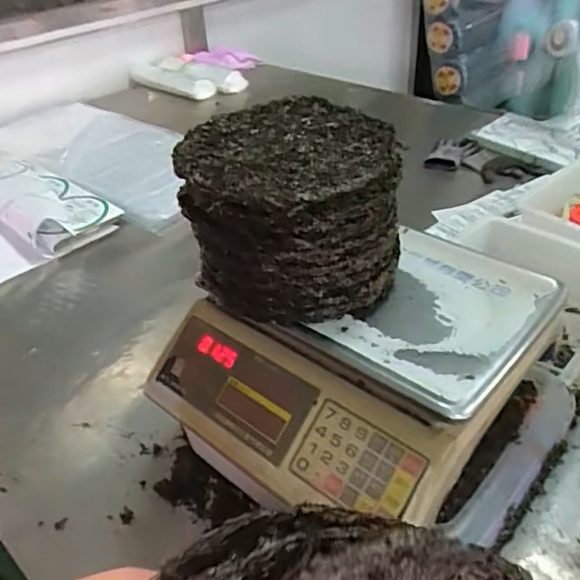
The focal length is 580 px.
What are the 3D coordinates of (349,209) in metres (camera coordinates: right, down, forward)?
(0.051, -0.070, 0.507)

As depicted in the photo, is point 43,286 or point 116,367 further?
point 43,286

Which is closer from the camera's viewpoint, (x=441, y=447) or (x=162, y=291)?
(x=441, y=447)

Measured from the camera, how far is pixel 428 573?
0.883 feet

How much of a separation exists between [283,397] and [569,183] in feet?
3.014

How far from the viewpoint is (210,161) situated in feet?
1.782

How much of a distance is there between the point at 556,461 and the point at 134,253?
88.6cm

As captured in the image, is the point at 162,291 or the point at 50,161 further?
the point at 50,161

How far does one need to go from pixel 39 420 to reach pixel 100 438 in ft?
0.374

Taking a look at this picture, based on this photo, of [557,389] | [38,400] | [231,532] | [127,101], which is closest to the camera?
[231,532]

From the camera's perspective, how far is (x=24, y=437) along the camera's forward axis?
2.750 ft

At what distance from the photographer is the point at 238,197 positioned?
0.499 m

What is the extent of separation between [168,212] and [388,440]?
36.98 inches

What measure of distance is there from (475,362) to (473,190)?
1026 mm

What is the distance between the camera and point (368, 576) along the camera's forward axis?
25.9 cm

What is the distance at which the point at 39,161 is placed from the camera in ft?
4.829

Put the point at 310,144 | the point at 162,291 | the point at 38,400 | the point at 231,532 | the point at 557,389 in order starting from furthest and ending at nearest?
the point at 162,291 > the point at 38,400 > the point at 557,389 > the point at 310,144 > the point at 231,532

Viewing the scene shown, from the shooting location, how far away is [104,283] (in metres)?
1.140

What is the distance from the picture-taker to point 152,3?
7.252 ft

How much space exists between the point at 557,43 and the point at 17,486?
1.489m

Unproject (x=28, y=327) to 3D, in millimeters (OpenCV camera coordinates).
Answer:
(-470, 67, 1048)

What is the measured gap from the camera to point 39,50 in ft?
6.230

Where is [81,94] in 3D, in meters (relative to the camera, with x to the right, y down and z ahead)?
(-0.737, -0.691, 2.061)
